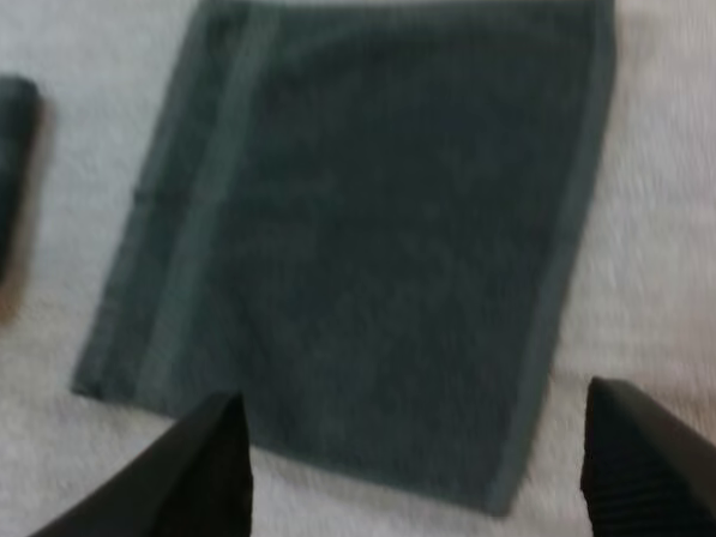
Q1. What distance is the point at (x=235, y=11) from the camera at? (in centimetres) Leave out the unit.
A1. 53.5

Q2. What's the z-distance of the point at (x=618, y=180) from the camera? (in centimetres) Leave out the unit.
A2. 39.9

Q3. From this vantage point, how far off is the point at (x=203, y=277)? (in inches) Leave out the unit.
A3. 19.2

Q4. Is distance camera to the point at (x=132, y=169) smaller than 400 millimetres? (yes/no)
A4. No

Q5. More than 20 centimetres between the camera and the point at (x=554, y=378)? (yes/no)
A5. Yes

